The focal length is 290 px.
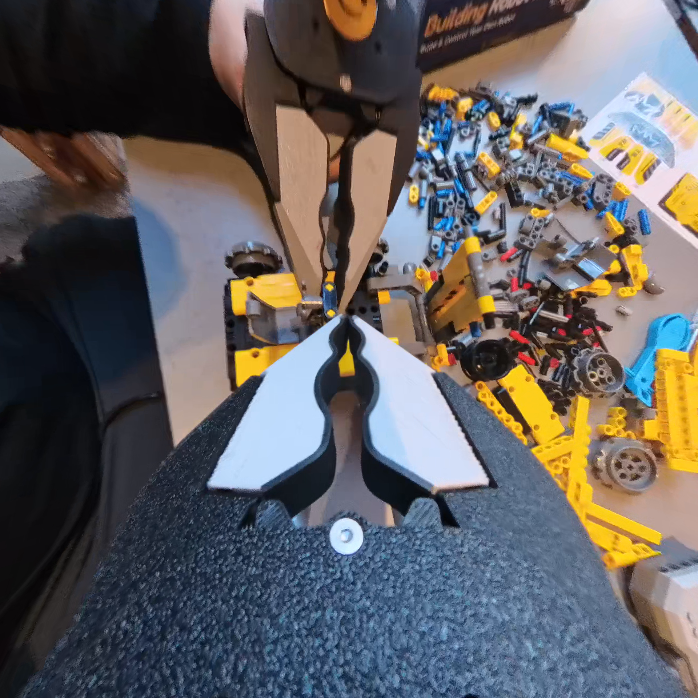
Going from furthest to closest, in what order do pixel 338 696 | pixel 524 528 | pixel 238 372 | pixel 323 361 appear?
pixel 238 372 → pixel 323 361 → pixel 524 528 → pixel 338 696

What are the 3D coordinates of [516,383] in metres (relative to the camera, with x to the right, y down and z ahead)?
(0.127, 0.026, 0.223)

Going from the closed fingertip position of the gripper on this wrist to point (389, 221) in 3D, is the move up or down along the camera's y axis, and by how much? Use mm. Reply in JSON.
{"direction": "up", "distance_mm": 96}

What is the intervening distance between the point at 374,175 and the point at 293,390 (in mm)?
133

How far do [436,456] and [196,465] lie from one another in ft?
0.185

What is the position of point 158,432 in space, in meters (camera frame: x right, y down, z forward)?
(-0.187, 0.082, 0.288)

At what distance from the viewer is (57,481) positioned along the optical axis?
0.777ft

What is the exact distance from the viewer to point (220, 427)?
0.254 feet

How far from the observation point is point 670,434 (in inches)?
8.27

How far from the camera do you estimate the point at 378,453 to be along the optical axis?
0.071 meters

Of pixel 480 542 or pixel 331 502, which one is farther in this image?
pixel 331 502

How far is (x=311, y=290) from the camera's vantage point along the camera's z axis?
17.1 centimetres

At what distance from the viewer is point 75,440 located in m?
0.255

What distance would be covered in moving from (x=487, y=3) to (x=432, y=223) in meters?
0.191

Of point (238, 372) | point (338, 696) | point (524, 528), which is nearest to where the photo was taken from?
point (338, 696)

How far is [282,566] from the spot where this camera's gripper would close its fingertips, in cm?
11.7

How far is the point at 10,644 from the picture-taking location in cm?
23.3

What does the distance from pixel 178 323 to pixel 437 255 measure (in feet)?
0.692

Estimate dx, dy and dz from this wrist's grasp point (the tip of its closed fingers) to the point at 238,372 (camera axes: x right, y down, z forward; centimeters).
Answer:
(-6.6, 2.8, 2.4)

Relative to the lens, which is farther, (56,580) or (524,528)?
(56,580)

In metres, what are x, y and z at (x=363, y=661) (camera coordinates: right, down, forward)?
(0.002, 0.041, 0.039)

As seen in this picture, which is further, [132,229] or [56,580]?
[132,229]

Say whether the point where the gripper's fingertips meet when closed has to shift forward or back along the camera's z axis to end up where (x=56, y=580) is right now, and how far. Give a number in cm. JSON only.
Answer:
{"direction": "forward", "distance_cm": 9.2}

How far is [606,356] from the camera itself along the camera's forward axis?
0.743 ft

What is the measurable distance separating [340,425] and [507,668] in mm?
179

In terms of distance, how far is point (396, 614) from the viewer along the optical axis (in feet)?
0.141

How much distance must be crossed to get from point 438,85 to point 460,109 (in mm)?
40
